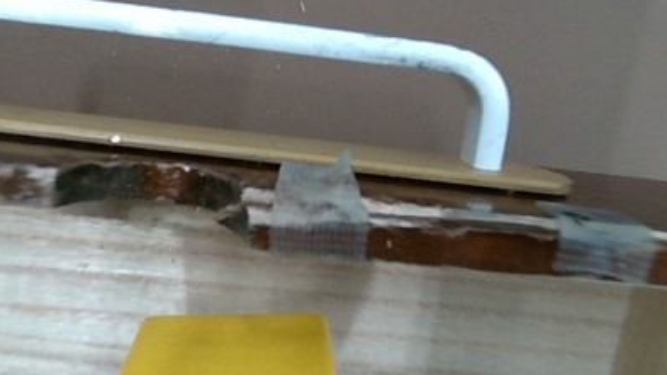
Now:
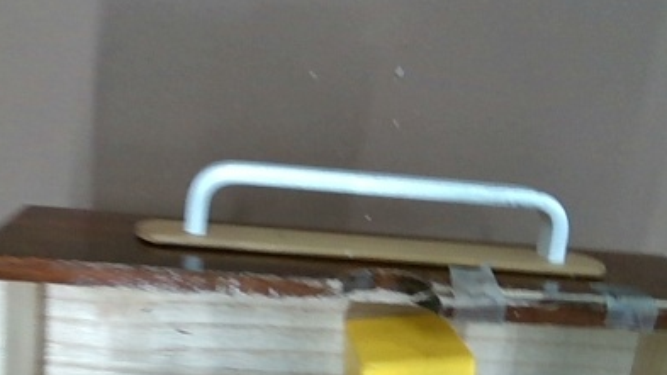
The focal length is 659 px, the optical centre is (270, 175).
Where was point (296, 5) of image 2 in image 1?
out of view
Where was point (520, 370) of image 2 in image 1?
[442, 352]
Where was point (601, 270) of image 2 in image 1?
[563, 185]
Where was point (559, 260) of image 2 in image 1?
[492, 167]
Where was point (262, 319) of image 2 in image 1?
[34, 259]
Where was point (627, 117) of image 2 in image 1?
[628, 10]
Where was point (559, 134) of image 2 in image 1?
[532, 31]
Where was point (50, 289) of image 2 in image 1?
out of view
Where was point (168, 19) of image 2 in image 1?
out of view
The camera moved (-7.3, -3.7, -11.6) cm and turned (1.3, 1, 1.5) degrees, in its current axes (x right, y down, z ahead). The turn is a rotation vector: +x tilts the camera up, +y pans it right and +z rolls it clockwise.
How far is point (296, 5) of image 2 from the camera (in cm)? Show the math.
In image 1: out of view, so can't triangulate
Estimated depth ≈ 39.9 cm
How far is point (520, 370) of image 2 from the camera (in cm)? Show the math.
In image 1: (442, 352)
Lens distortion: small
Without the rotation = (442, 352) rotated by (-1.3, -1, -1.5) degrees = (436, 363)
Shift in x = 436 − 520 = -84 px
Pixels from centre = 436 − 270 = 166 px
Depth = (focal length × move right − pixels from centre × move ahead) ÷ shift = (659 × (-7.3) − 166 × (-11.6)) ÷ (-84) = (-4810.7 − (-1925.6)) ÷ (-84) = -2885.1 ÷ (-84) = 34.3 cm
